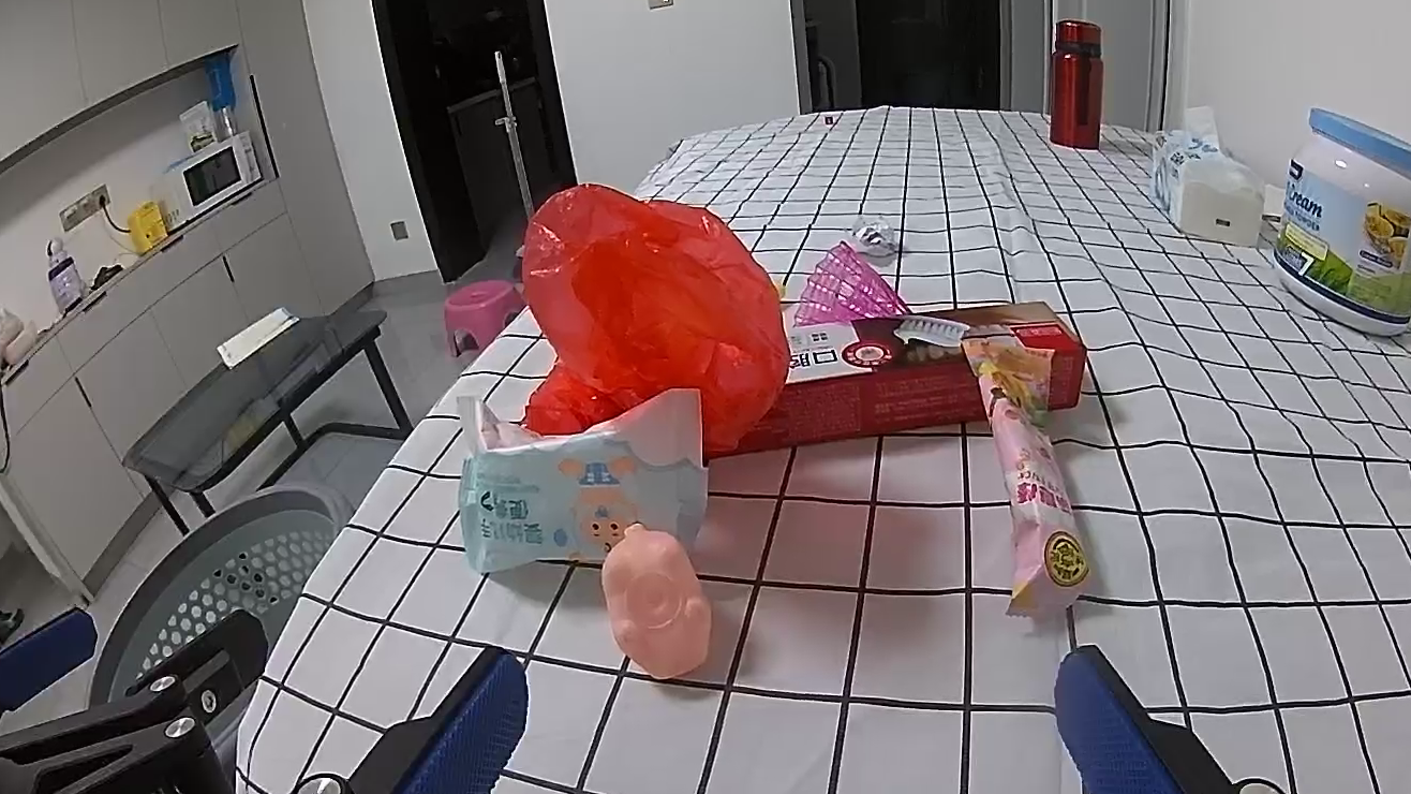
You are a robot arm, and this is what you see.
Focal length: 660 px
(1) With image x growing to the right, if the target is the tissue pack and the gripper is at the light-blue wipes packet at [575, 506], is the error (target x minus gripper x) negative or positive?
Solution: positive
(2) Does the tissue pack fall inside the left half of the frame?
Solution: no
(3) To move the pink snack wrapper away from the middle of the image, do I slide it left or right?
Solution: right
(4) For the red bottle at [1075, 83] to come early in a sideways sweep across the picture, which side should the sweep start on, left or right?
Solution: right
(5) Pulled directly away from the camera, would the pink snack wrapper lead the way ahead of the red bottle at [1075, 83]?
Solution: no
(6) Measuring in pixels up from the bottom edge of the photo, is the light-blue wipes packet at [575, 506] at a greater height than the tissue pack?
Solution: no
